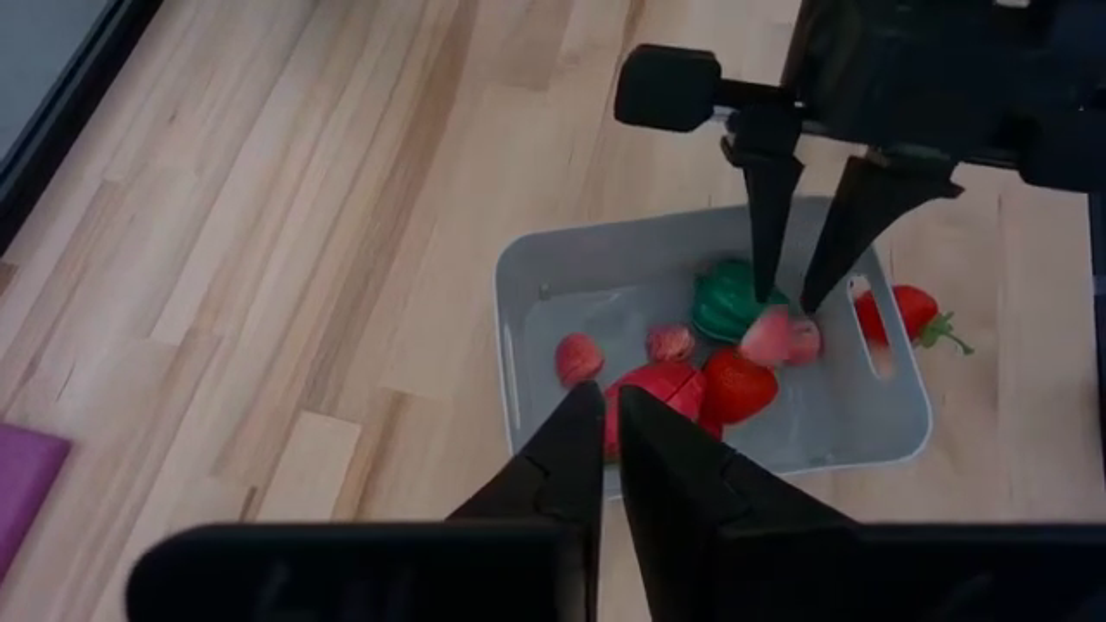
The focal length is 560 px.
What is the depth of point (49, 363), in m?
0.362
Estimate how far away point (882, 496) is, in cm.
32.0
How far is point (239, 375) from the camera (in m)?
0.355
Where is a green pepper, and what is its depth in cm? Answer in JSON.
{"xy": [728, 310], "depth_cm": 31.8}
